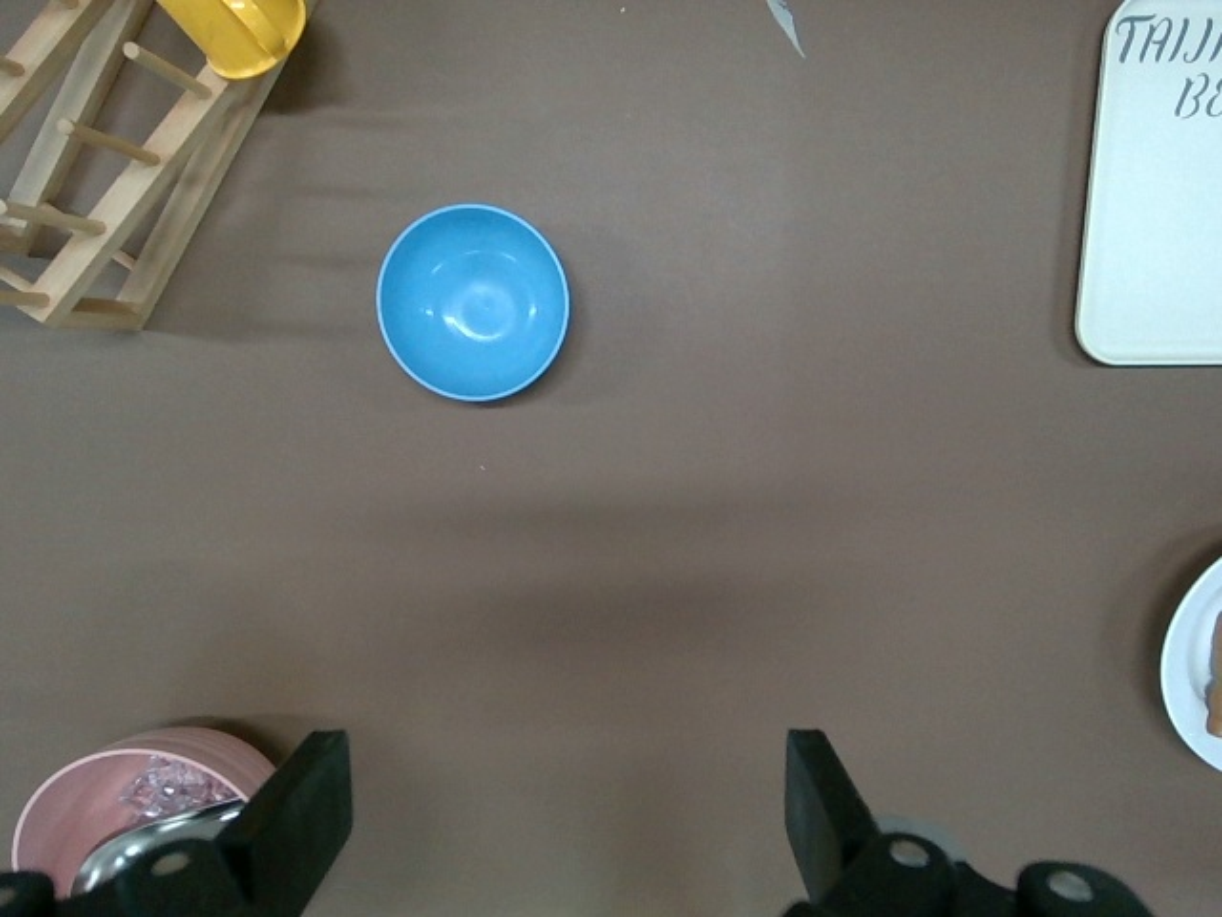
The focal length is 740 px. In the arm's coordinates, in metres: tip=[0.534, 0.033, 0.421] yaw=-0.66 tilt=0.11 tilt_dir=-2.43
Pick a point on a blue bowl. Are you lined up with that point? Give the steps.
Blue bowl: at (472, 291)
Spot straight below the gripper: (616, 438)
Error right in the picture ≈ -0.104 m
Error up in the picture ≈ 0.114 m
Picture right, in the arm's axes = (cos(yaw), sin(yaw)) = (cos(-0.66), sin(-0.66)) = (0.790, -0.613)
Picture up, in the arm's axes = (-sin(yaw), cos(yaw)) = (0.613, 0.790)
Move = error right × picture right + error up × picture up = -0.104 × (0.790, -0.613) + 0.114 × (0.613, 0.790) = (-0.012, 0.154) m
Target = tip + move = (0.534, 0.033) + (-0.012, 0.154) = (0.522, 0.187) m
Length of the move = √((-0.012)² + 0.154²) = 0.154 m
Lined up (within 0.02 m)? 0.154 ≥ 0.02, so no
